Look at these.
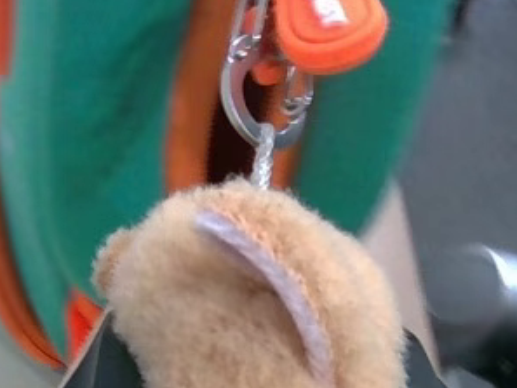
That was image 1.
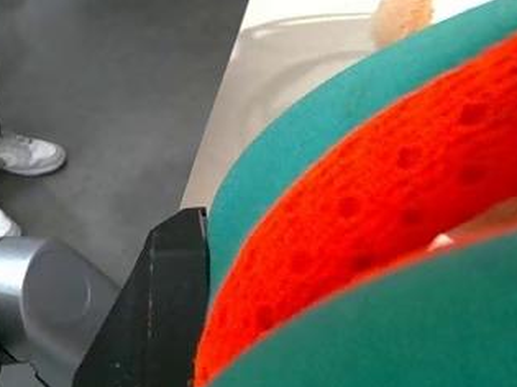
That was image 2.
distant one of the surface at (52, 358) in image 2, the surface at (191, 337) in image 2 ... the surface at (52, 358) in image 2
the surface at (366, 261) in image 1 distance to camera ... 2.8 inches
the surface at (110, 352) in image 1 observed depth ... 2.8 inches
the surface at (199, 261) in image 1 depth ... 2.7 inches
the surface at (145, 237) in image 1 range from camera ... 2.9 inches
